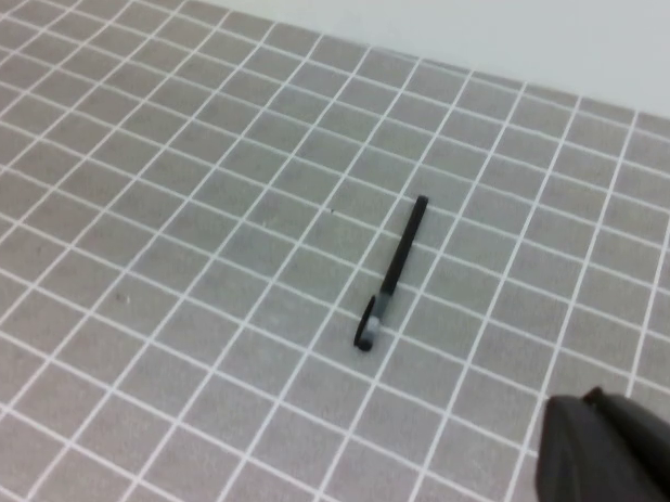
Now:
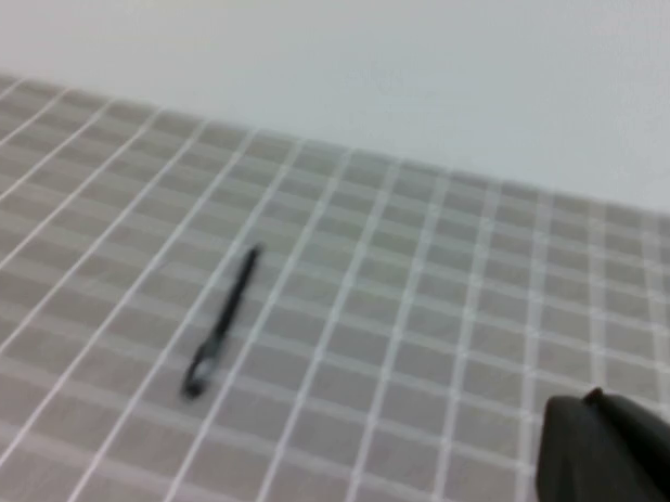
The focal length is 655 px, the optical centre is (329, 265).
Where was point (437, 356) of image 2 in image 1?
[613, 329]
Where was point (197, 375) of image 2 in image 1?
[369, 328]
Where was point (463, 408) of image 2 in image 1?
[639, 388]
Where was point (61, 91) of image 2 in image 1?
[224, 14]
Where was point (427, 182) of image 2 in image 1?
[609, 128]
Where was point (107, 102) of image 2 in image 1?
[270, 26]
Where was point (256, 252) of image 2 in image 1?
[426, 198]
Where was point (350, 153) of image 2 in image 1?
[523, 90]
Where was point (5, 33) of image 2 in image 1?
out of view
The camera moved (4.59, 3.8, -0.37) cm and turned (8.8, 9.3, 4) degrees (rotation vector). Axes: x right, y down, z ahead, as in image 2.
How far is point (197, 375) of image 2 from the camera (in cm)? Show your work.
Same point in image 1: (369, 328)
Lens distortion: small
Corrected for the turn = (369, 328) rotated by (-8.8, -9.3, -4) degrees = (270, 433)
Disparity in x = 270 − 197 = 73 px
Pixels from centre = 270 − 329 = -59 px
Depth = (focal length × move right − pixels from centre × move ahead) / disparity = (655 × 4.59 − (-59) × (-0.37)) / 73 = (3006.45 − 21.83) / 73 = 2984.62 / 73 = 40.9 cm
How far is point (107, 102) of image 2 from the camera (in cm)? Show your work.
Same point in image 1: (270, 26)
Lens distortion: small
Corrected for the turn = (270, 26) rotated by (-8.8, -9.3, -4) degrees = (152, 138)
Disparity in x = 152 − 107 = 45 px
Pixels from centre = 152 − 329 = -177 px
Depth = (focal length × move right − pixels from centre × move ahead) / disparity = (655 × 4.59 − (-177) × (-0.37)) / 45 = (3006.45 − 65.49) / 45 = 2940.96 / 45 = 65.4 cm
